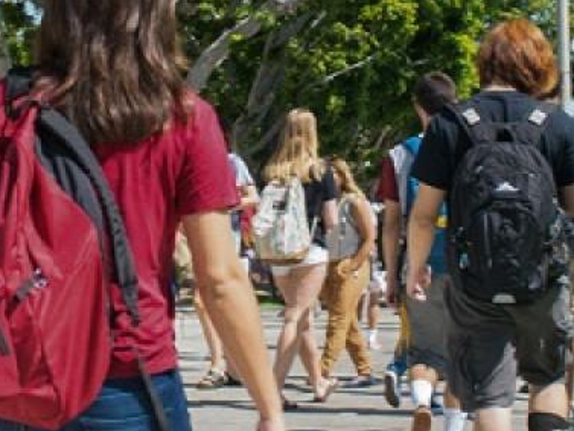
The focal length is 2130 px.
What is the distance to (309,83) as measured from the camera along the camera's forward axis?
32.4 meters

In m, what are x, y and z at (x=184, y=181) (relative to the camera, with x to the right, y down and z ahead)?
(-0.17, -0.05, 3.45)

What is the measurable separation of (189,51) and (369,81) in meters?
5.89

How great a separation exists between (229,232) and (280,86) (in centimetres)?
2940

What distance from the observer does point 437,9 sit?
31565mm

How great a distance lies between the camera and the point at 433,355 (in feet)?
29.1

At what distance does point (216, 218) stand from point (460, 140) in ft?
10.9

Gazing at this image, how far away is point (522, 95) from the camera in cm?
687

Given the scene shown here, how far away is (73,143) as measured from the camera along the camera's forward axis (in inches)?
130

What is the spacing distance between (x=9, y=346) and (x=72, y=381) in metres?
0.11

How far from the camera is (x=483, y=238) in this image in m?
6.55

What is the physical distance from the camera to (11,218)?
318cm

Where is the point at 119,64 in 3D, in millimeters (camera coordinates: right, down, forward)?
(-268, -241, 3392)

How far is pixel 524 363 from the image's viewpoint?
6795 mm

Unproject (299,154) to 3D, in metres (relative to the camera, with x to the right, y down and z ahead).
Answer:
(0.06, -0.31, 10.77)

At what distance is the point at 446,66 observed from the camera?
33.1 meters
